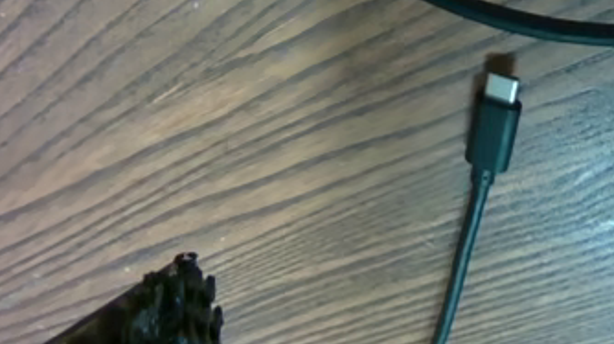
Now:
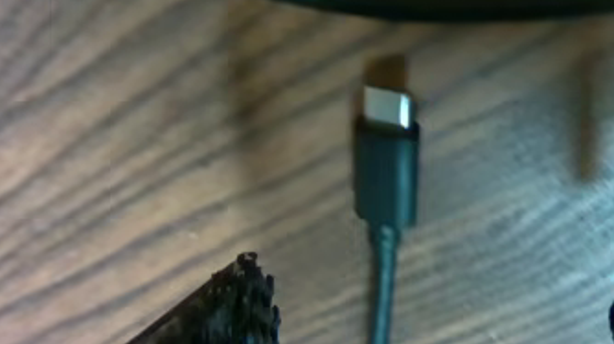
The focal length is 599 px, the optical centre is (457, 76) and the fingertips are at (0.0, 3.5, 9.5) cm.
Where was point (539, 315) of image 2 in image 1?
[581, 249]
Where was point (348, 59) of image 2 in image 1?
[476, 52]
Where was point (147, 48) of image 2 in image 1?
[338, 30]
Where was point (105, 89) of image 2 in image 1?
[302, 54]
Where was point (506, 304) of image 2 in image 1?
[558, 238]
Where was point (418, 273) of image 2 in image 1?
[498, 208]
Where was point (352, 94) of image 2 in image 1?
[474, 76]
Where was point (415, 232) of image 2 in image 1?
[503, 177]
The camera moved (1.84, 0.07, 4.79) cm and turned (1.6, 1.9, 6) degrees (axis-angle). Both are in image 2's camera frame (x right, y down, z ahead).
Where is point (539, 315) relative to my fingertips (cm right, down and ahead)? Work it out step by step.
Match in image 1: (581, 249)
Lens distortion: small
With the camera's turn undone = (581, 249) rotated by (-1.6, -1.9, -6) degrees = (580, 253)
Shift in y = 253 − 315 = -62 px
Pixels from centre = 253 − 76 = 177 px
Depth = (focal length × move down − pixels from centre × move ahead) / shift = (599 × 0.07 − 177 × 4.79) / (-62) = (41.93 − 847.83) / (-62) = -805.9 / (-62) = 13.0 cm
Right of the camera = (x − centre x) × depth / focal length = (539 − 457) × 13.0 / 599 = 1.8 cm
Down from the camera = (y − centre y) × depth / focal length = (315 − 76) × 13.0 / 599 = 5.2 cm
Offset = (right, down, depth) − fingertips = (1.8, 5.2, 13.0) − (0.0, 3.5, 9.5) = (1.8, 1.7, 3.5) cm
Between the fingers? no
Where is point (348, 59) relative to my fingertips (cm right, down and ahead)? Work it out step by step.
Match in image 1: (476, 52)
Lens distortion: small
With the camera's turn undone = (476, 52) rotated by (-1.6, -1.9, -6) degrees = (454, 68)
Shift in x = 454 − 348 = 106 px
Pixels from centre = 454 − 457 = -3 px
Depth = (focal length × move right − pixels from centre × move ahead) / shift = (599 × 1.84 − (-3) × 4.79) / 106 = (1102.16 − (-14.37)) / 106 = 1116.53 / 106 = 10.5 cm
Right of the camera = (x − centre x) × depth / focal length = (348 − 457) × 10.5 / 599 = -1.9 cm
Down from the camera = (y − centre y) × depth / focal length = (59 − 76) × 10.5 / 599 = -0.3 cm
Offset = (right, down, depth) − fingertips = (-1.9, -0.3, 10.5) − (0.0, 3.5, 9.5) = (-1.9, -3.8, 1.0) cm
Between the fingers? no
